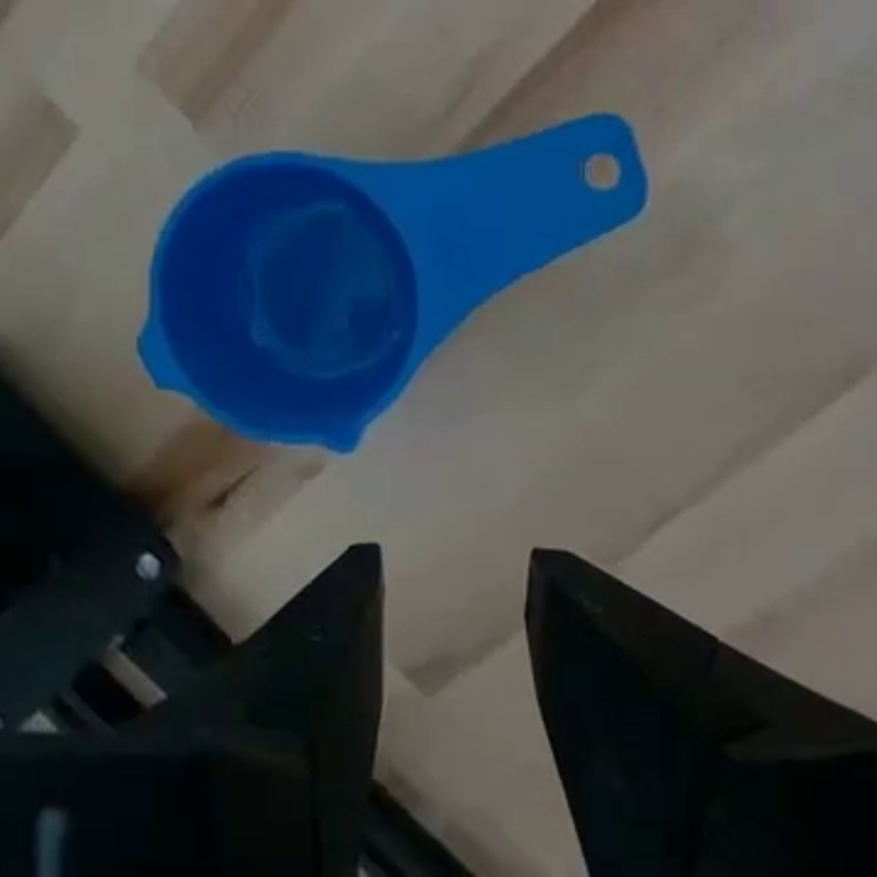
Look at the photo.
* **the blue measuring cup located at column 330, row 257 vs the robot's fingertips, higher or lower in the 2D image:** higher
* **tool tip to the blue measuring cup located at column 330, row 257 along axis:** 16.4cm
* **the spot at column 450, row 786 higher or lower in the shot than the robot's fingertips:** lower
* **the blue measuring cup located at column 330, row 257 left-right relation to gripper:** left
